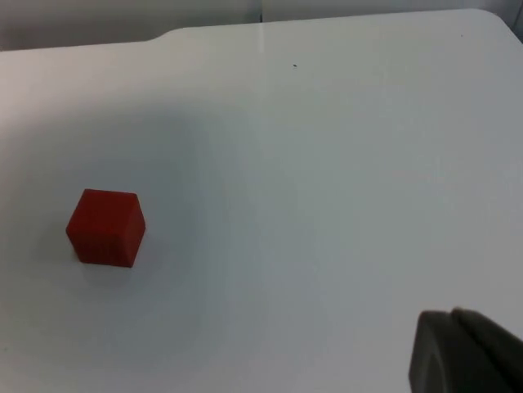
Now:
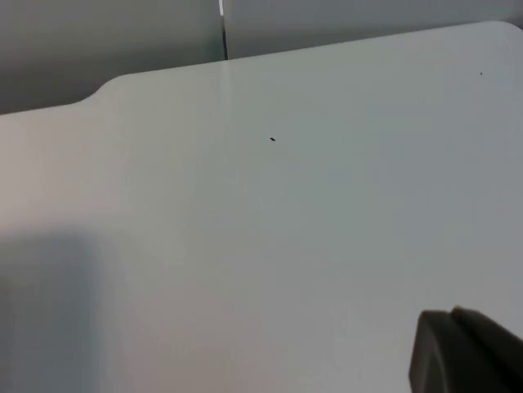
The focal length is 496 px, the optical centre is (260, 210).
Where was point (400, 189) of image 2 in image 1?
[395, 94]
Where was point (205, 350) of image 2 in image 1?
[232, 178]
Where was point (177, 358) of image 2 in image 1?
[209, 181]
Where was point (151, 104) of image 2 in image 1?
[201, 42]
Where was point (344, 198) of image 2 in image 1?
[350, 98]
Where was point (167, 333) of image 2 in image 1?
[202, 167]
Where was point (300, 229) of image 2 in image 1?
[313, 114]
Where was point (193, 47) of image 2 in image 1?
[236, 18]
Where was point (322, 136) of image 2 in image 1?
[334, 63]
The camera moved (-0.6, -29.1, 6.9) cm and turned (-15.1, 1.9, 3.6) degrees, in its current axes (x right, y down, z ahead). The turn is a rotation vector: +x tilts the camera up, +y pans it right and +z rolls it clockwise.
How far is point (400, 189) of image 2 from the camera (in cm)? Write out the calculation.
Same point in image 1: (395, 94)
Lens distortion: small
With the camera's turn undone = (395, 94) rotated by (15.1, -1.9, -3.6) degrees = (378, -64)
Shift in y = -64 - 189 = -253 px
Pixels from centre = -64 - 210 = -274 px
Depth = (focal length * move down - pixels from centre * move ahead) / shift = (496 * (-29.1) - (-274) * 6.9) / (-253) = (-14433.6 - (-1890.6)) / (-253) = -12543 / (-253) = 49.6 cm
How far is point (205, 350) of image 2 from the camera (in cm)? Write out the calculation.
Same point in image 1: (232, 178)
Lens distortion: small
With the camera's turn undone = (232, 178) rotated by (15.1, -1.9, -3.6) degrees = (207, 44)
Shift in y = 44 - 350 = -306 px
Pixels from centre = 44 - 210 = -166 px
Depth = (focal length * move down - pixels from centre * move ahead) / shift = (496 * (-29.1) - (-166) * 6.9) / (-306) = (-14433.6 - (-1145.4)) / (-306) = -13288.2 / (-306) = 43.4 cm
